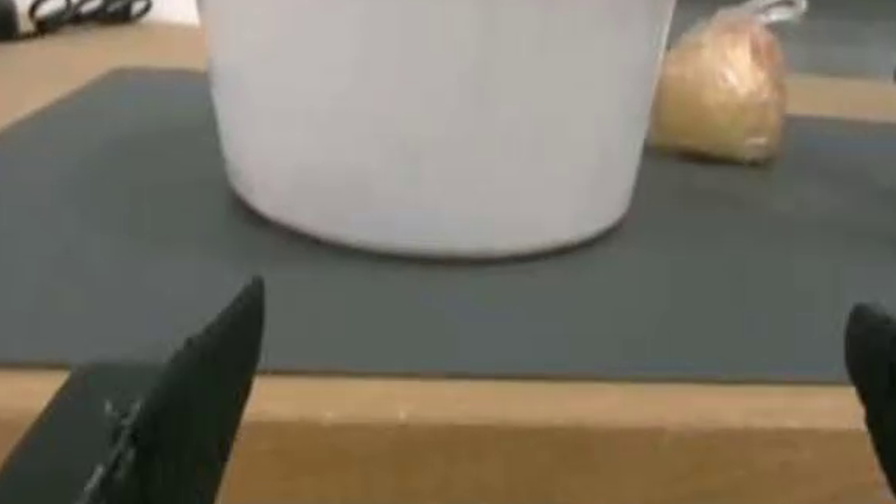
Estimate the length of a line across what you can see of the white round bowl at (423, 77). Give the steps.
Physical size ≈ 18.4 cm
Edges: (209, 76), (657, 79)
Size in the image = √((657 - 209)² + (79 - 76)²) = 448 px
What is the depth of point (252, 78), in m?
0.283
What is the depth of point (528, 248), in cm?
30.4
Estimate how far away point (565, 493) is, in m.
0.234
